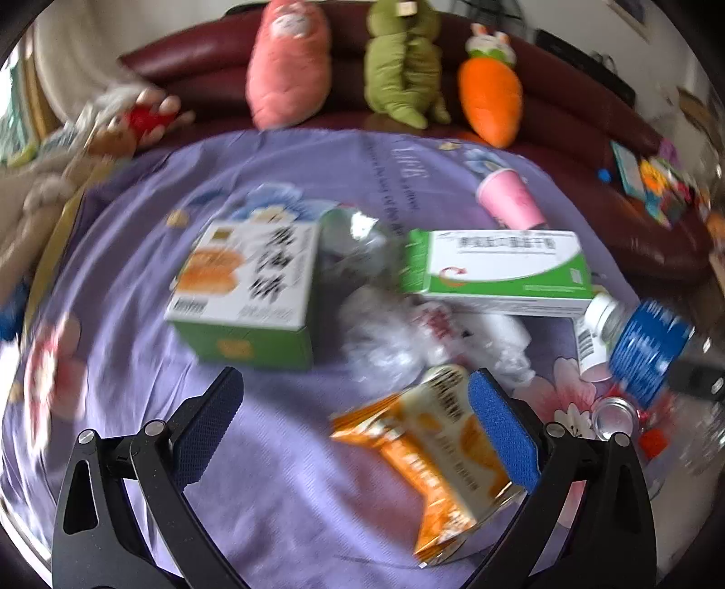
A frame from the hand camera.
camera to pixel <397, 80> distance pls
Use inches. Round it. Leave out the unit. 23
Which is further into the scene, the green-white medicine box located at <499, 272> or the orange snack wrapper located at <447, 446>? green-white medicine box
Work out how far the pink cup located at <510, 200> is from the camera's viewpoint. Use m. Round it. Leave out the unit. 0.28
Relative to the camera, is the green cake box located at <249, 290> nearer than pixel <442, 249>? yep
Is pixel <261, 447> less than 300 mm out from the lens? yep
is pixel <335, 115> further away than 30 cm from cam yep
